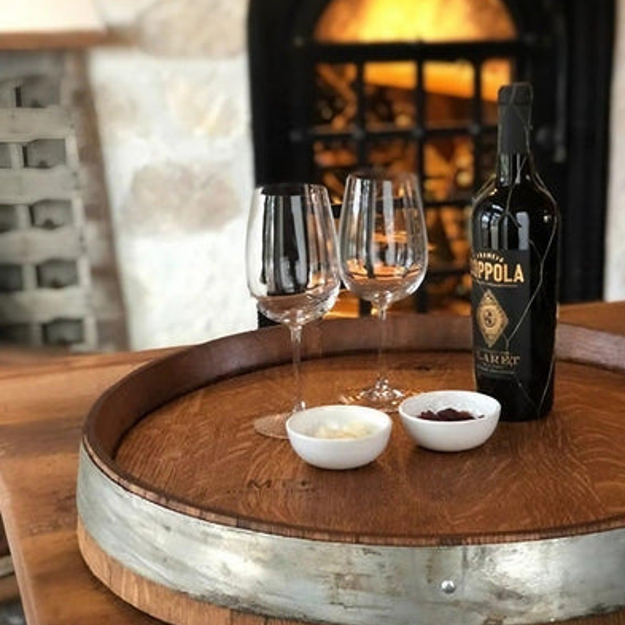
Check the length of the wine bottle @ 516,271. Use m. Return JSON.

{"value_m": 0.29}

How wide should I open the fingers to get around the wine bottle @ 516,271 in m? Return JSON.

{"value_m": 0.07}

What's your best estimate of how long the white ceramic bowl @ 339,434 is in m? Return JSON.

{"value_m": 0.09}

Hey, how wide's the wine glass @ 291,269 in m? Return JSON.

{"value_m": 0.08}

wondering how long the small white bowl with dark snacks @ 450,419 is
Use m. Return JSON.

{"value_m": 0.08}

